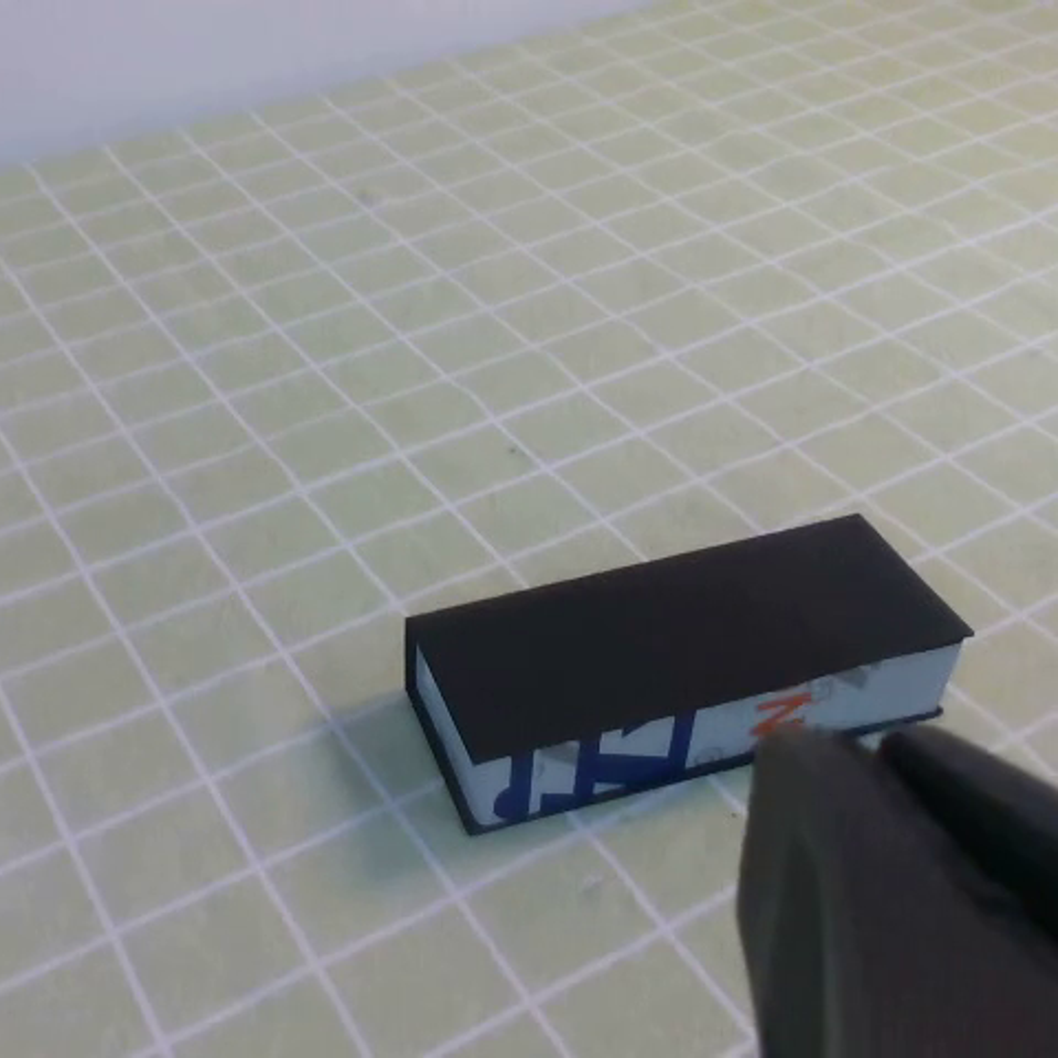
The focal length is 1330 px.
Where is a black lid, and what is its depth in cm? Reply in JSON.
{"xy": [620, 649], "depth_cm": 42.2}
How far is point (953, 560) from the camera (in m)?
0.503
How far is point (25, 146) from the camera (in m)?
0.815
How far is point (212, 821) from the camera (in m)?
0.434
